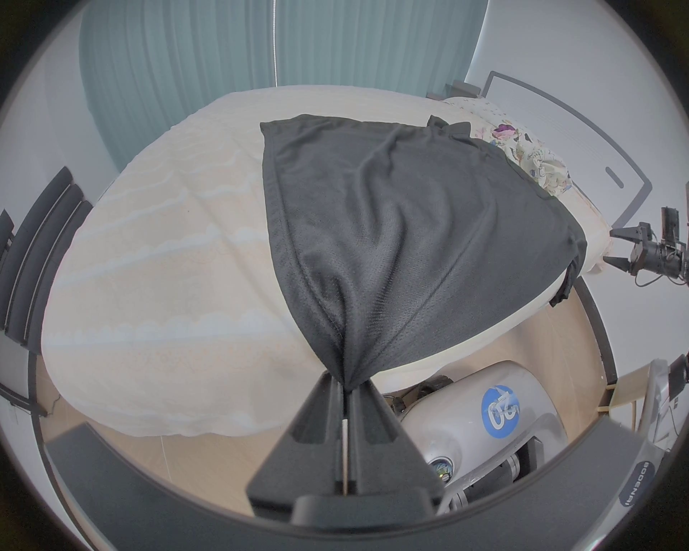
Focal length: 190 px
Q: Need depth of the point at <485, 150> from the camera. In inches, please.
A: 13.0 in or so.
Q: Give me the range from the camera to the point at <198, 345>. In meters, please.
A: About 0.095 m from the camera.
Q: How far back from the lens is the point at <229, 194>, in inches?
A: Looks like 6.5 in.
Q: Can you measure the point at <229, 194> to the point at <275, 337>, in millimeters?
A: approx 155 mm
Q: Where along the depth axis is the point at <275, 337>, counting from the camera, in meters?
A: Roughly 0.103 m.
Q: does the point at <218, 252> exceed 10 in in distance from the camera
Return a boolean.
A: False
